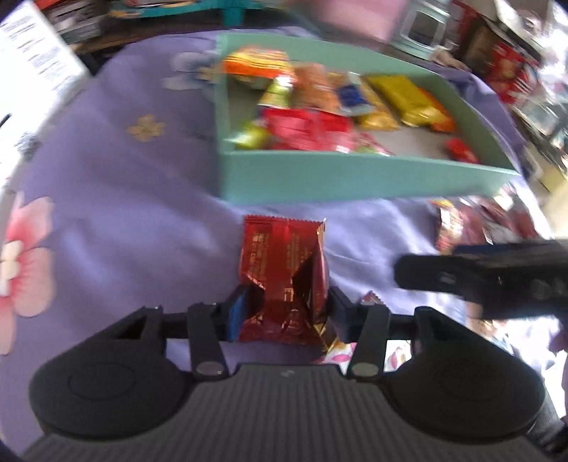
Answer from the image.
the dark red foil packet @ 280,263 / point 236,189 distance ... 6.9 centimeters.
the dark red foil packet @ 280,263 depth from viewpoint ... 14.9 centimeters.
range point 494,215 to point 389,110 ... 20.8 centimeters.
depth of point 114,100 ... 24.6 centimeters.
camera-to-point 327,251 distance ... 20.2 centimeters.
point 494,215 observed depth ... 26.9 centimeters.
